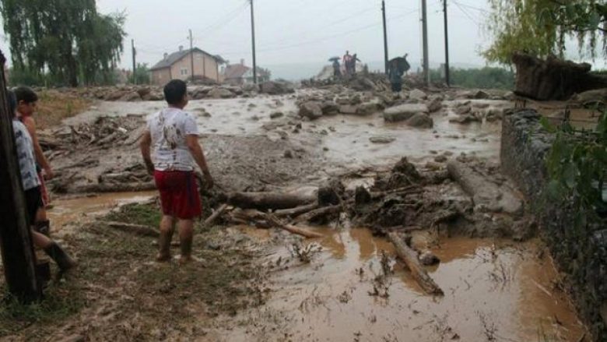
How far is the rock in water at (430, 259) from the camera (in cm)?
556.2
